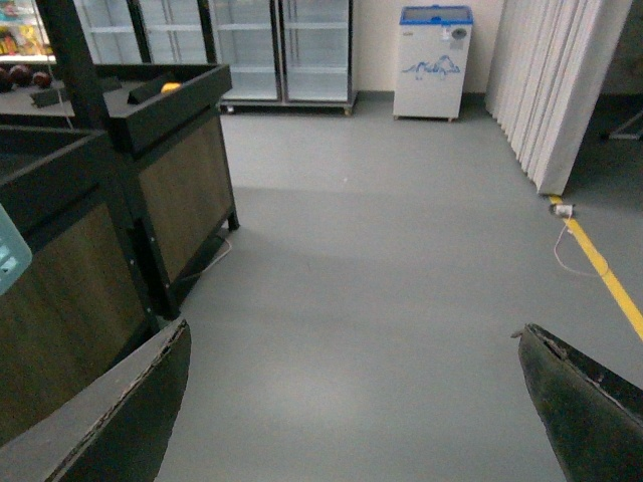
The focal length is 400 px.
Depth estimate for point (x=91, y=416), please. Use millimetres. 67 millimetres
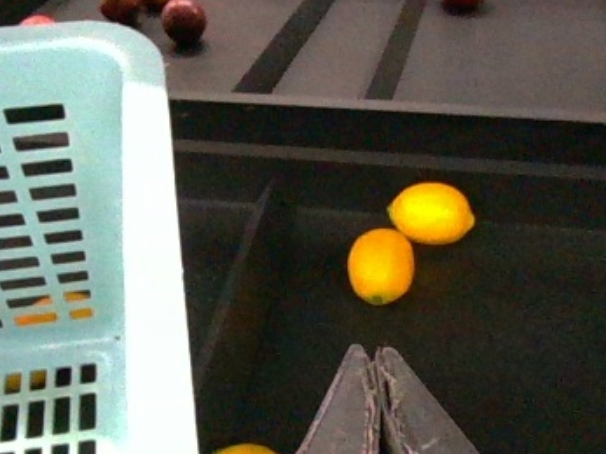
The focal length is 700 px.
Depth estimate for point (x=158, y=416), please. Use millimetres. 188 millimetres
